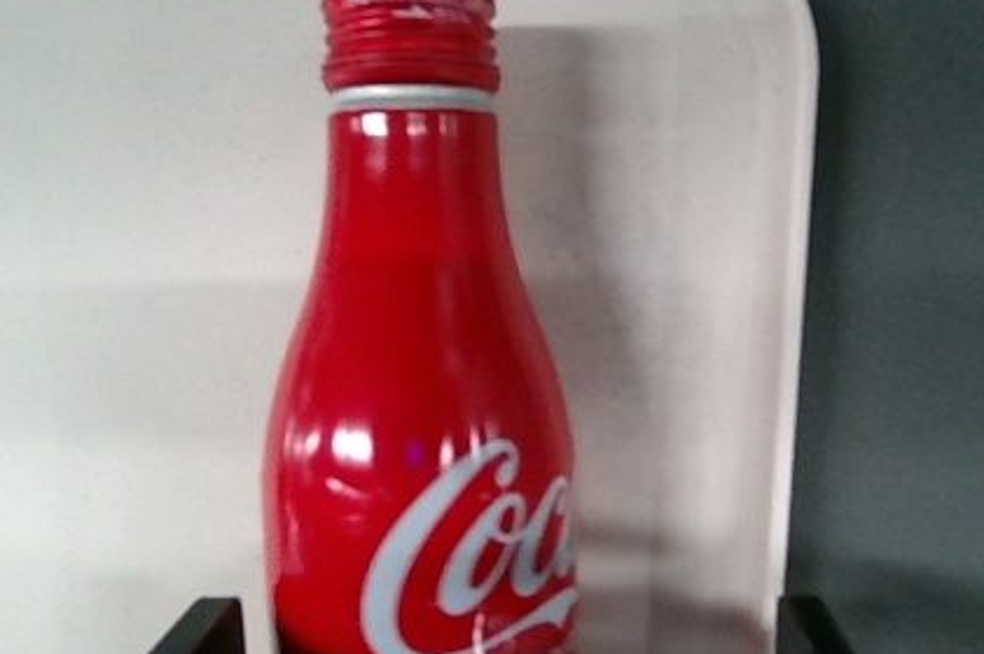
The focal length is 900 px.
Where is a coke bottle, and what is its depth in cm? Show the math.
Pixel: (412, 447)
Endpoints: (272, 421), (565, 415)
Size in the image = sqrt((565 - 272)^2 + (421 - 415)^2) = 293 px
Physical size ≈ 4.5 cm
Distance from the camera = focal length * physical size / size in the image = 900 * 4.5 / 293 = 13.8 cm
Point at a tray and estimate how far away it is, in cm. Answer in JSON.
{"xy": [36, 211], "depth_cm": 20.0}
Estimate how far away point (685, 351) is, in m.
0.176
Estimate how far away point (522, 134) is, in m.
0.179
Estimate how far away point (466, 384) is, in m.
0.133
